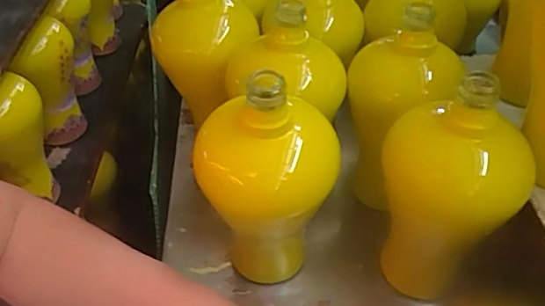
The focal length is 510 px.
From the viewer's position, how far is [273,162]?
0.359m

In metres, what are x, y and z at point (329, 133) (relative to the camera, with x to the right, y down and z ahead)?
(0.043, -0.015, 0.385)

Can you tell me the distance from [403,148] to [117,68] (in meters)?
0.671

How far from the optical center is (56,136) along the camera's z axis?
0.707 m

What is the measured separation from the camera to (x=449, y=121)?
36.0 cm

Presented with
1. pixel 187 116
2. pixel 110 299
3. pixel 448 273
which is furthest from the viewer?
pixel 187 116

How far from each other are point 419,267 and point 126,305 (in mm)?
248

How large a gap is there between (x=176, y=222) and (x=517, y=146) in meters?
0.328

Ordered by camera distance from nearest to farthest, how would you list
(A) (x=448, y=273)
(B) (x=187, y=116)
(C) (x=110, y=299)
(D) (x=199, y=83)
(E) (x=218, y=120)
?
(C) (x=110, y=299) → (E) (x=218, y=120) → (A) (x=448, y=273) → (D) (x=199, y=83) → (B) (x=187, y=116)

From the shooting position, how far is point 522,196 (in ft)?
1.190

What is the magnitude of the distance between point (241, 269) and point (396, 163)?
17.3 centimetres

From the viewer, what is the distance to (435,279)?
44.0cm

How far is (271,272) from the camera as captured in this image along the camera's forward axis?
0.460 metres

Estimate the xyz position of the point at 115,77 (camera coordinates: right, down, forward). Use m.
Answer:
(-0.276, -0.132, 0.903)

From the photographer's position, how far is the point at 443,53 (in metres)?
0.449

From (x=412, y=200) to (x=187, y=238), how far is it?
227 mm

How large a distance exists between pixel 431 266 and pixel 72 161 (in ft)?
1.614

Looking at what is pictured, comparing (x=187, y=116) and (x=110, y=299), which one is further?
(x=187, y=116)

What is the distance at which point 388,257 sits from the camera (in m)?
0.465

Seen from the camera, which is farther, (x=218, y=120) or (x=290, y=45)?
(x=290, y=45)

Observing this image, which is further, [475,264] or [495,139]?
[475,264]

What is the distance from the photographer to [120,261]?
1.165ft

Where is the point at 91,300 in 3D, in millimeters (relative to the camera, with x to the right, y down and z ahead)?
(-120, 98, 342)
